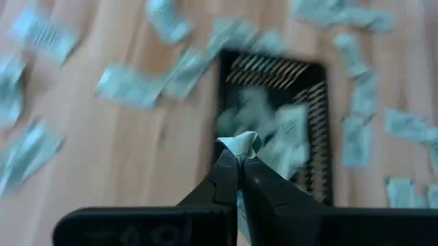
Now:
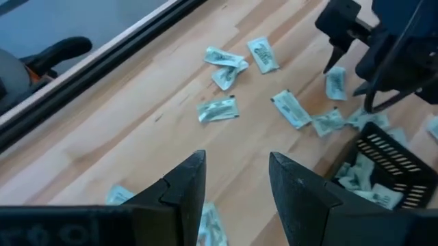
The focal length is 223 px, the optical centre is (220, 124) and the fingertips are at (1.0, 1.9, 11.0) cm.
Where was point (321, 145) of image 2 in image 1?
[195, 107]
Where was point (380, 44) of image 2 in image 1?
out of view
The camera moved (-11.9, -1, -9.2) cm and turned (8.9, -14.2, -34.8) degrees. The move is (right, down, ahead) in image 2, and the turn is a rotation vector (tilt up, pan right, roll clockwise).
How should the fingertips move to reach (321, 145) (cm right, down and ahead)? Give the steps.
Match in image 1: (195, 107)
Lens distortion: small
With the camera's turn undone = (195, 107) rotated by (-8.9, 14.2, 34.8) degrees = (251, 145)
Disparity in x = 251 - 321 = -70 px
Pixels from centre = 251 - 220 = 31 px
Depth = (focal length · move right - pixels from centre · move ahead) / disparity = (223 · (-11.9) - 31 · (-9.2)) / (-70) = (-2653.7 - (-285.2)) / (-70) = -2368.5 / (-70) = 33.8 cm
Right of the camera ≈ 15.5 cm
Down from the camera ≈ 3.2 cm
From the fingertips = (right, down, depth) - fingertips = (15.5, 3.2, 33.8) - (1.0, 1.9, 11.0) = (14.5, 1.3, 22.8) cm
Between the fingers? no
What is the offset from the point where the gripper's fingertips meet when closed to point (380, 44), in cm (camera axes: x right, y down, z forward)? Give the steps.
Match in image 1: out of view, so can't triangulate
Depth by eye ≈ 24.9 cm
Right of the camera ≈ 18.1 cm
Down from the camera ≈ -9.2 cm
From the fingertips = (right, down, depth) - fingertips = (18.1, -9.2, 24.9) - (1.0, 1.9, 11.0) = (17.1, -11.1, 13.9) cm
Between the fingers? no
